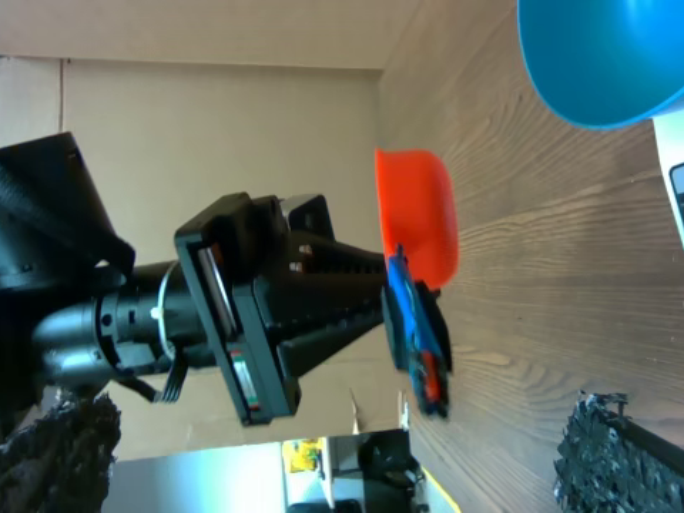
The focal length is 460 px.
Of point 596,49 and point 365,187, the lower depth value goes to point 596,49.
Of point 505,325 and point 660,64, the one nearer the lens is point 660,64.
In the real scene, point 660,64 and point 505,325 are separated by 13 inches, point to point.
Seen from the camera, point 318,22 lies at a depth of 29 inches.
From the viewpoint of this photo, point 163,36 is 29 inches away.
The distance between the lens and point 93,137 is 33 inches.
